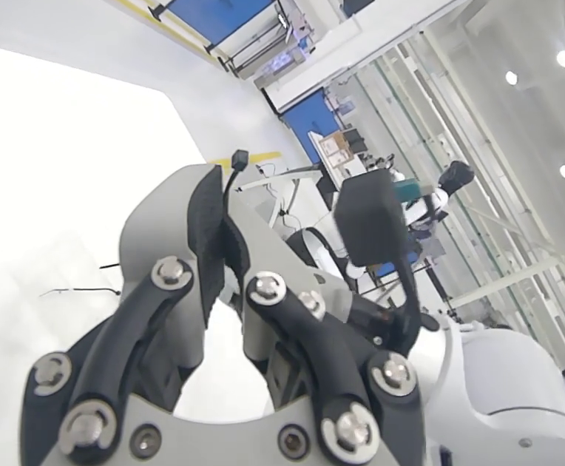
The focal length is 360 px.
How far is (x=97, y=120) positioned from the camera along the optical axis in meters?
0.480

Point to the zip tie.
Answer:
(239, 160)

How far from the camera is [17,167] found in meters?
0.318

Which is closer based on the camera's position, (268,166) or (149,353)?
(149,353)

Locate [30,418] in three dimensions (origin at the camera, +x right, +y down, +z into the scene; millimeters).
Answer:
(-48, 36, 63)

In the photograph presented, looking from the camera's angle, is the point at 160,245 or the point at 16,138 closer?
the point at 160,245

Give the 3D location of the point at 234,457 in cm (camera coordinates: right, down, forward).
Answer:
(-0.8, 3.7, 6.2)

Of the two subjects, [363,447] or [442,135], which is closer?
[363,447]

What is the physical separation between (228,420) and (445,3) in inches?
183.37

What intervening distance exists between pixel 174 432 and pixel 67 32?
225.6 cm

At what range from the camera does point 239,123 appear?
3.902m

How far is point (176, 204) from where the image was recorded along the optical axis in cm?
9.9

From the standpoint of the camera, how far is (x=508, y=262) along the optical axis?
5.736 m

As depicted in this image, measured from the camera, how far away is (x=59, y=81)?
43.4cm

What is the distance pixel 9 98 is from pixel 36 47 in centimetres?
149.5

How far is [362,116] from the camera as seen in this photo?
5.767 metres

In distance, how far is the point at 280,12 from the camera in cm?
424.1

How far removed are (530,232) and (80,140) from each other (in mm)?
6350
